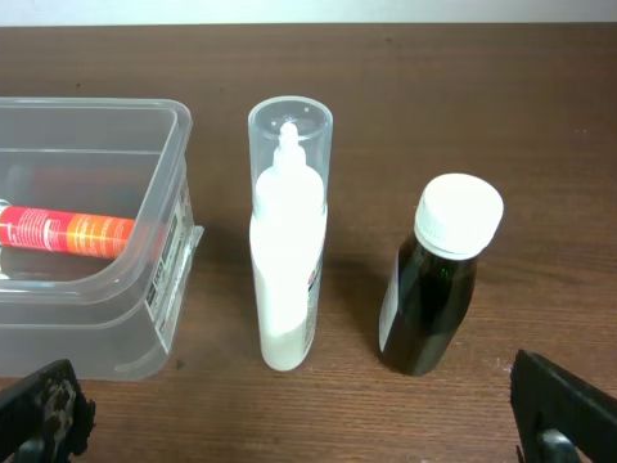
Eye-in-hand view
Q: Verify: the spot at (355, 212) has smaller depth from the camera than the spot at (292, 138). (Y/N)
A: N
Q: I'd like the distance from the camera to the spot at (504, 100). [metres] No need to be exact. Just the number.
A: 0.43
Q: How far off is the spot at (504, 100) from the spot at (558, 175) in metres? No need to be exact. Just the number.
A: 0.12
